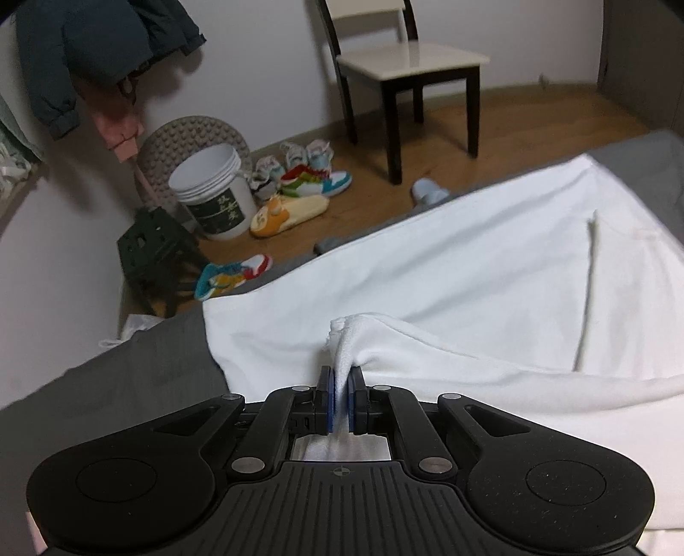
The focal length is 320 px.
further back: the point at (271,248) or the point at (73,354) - the point at (271,248)
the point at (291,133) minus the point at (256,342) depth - 40.0 in
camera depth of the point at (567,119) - 46.2 in
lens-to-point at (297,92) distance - 43.6 in
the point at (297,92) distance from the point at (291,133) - 7.7 in
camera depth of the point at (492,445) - 2.6 in
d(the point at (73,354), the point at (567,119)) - 88.9 in
